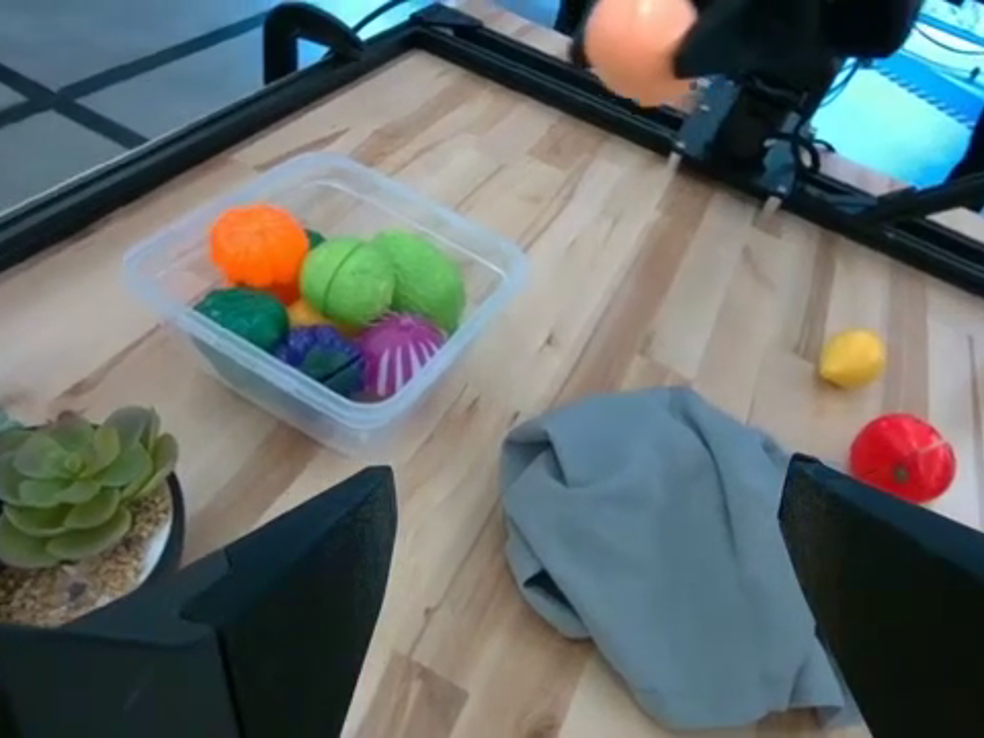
Input: Verify: width of the yellow lemon @ (851, 365) > 90 millimetres? Answer in JSON.
Output: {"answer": false}
Input: For this image, determine the depth of the yellow lemon @ (851, 365). (in mm) Answer in JSON.
Output: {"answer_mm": 481}
Input: What's the depth of the grey cloth @ (642, 480) in this frame, in mm? Answer in JSON.
Output: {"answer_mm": 338}
Input: How far from the grey cloth @ (642, 480) is the yellow lemon @ (851, 365), in mm? Answer in JSON.
Output: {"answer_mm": 237}
